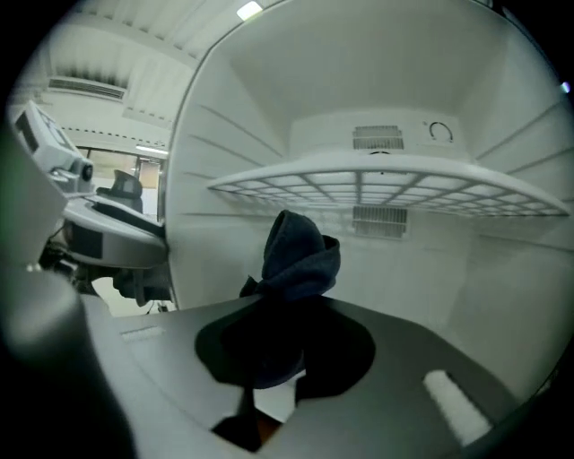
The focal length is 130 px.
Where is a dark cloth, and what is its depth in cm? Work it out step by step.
Pixel: (300, 255)
Edge pixels: (281, 300), (317, 227)
Size in pixels = √((317 - 281)² + (300 - 227)²) = 81 px
Physical size ≈ 6.0 cm
Depth = focal length · physical size / size in pixels = 130 · 6.0 / 81 = 9.6 cm
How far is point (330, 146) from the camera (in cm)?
22.5
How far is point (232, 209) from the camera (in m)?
0.161
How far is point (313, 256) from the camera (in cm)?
9.3
